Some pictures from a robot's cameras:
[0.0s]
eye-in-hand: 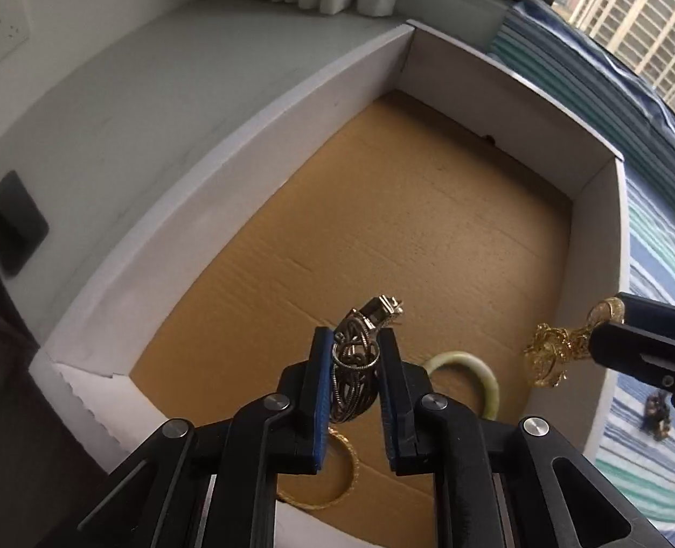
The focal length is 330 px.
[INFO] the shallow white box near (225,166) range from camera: 195 mm.
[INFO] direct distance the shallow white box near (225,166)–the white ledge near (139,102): 280 mm.
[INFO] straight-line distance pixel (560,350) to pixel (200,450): 142 mm.
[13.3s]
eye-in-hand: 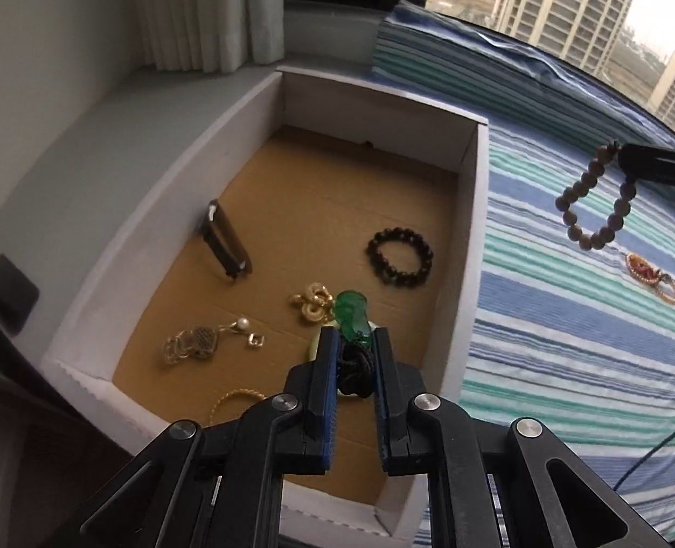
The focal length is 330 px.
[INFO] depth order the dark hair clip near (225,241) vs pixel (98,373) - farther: The dark hair clip near (225,241).
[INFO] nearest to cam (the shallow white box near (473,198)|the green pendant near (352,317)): The green pendant.
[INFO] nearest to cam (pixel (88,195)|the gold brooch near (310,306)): The gold brooch near (310,306).
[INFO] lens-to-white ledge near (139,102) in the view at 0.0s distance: 333 mm.
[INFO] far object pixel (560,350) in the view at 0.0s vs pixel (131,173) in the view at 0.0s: Pixel (131,173) in the view at 0.0s.
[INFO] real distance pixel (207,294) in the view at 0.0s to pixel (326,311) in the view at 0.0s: 97 mm.
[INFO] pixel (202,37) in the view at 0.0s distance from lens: 403 mm.
